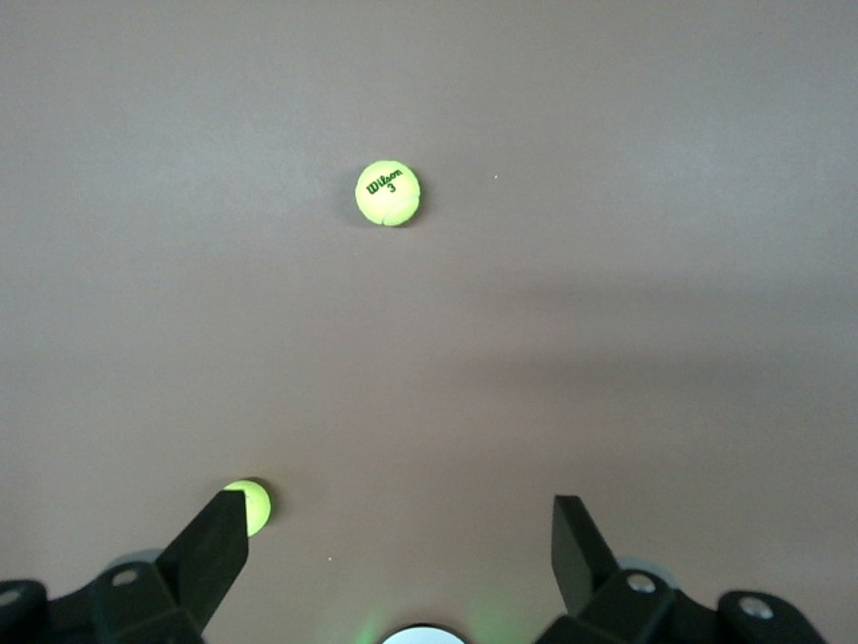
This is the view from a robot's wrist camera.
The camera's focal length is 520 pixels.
[INFO] width of the tennis ball at pixel <389, 188> in scene: 2.6 inches
